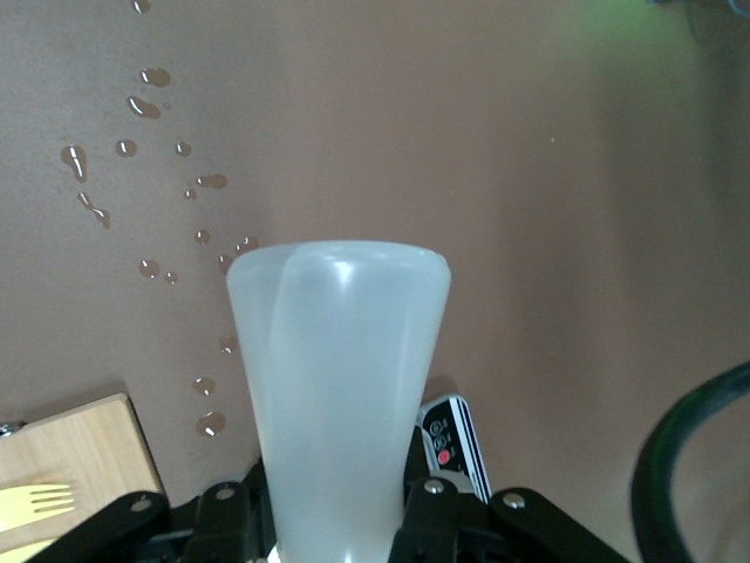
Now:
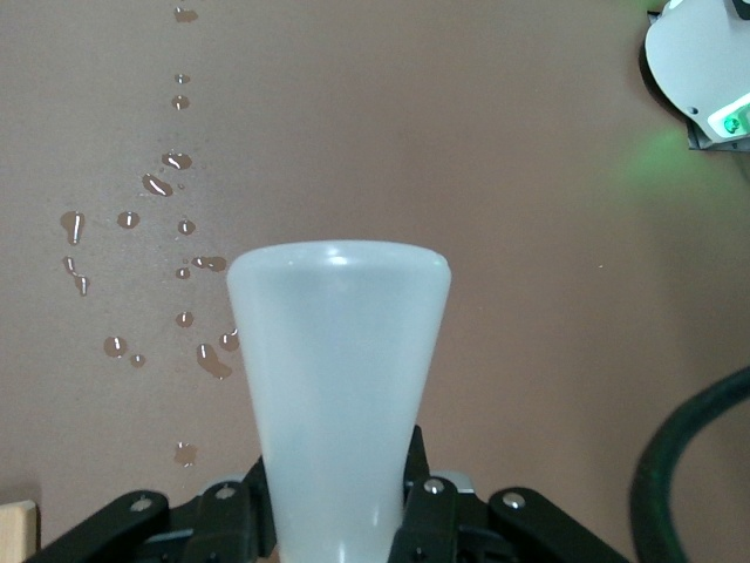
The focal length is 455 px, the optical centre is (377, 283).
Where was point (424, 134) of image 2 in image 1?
[394, 17]
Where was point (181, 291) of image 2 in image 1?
[192, 211]
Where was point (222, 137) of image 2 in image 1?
[194, 44]
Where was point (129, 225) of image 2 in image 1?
[127, 153]
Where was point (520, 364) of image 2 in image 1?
[483, 237]
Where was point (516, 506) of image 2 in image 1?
on the gripper
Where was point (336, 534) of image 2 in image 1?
moved
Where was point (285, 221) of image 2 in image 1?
[272, 130]
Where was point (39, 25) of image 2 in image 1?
out of view
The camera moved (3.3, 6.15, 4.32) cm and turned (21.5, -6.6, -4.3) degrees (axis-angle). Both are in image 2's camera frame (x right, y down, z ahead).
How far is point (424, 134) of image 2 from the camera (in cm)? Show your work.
In image 1: (394, 17)
Lens distortion: small
Corrected for the turn = (394, 17) rotated by (-21.5, 6.6, 4.3) degrees = (454, 214)
Disparity in y = 214 - 134 = 80 px
Pixels from centre = 214 - 283 = -69 px
Depth = (focal length × move down - pixels from centre × move ahead) / disparity = (455 × 6.15 - (-69) × 4.32) / 80 = (2798.25 - (-298.08)) / 80 = 3096.33 / 80 = 38.7 cm
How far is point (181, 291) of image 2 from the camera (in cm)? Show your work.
In image 1: (192, 211)
Lens distortion: small
Corrected for the turn = (192, 211) rotated by (-21.5, 6.6, 4.3) degrees = (249, 372)
Disparity in y = 372 - 291 = 81 px
Pixels from centre = 372 - 283 = 89 px
Depth = (focal length × move down - pixels from centre × move ahead) / disparity = (455 × 6.15 - 89 × 4.32) / 81 = (2798.25 - 384.48) / 81 = 2413.77 / 81 = 29.8 cm
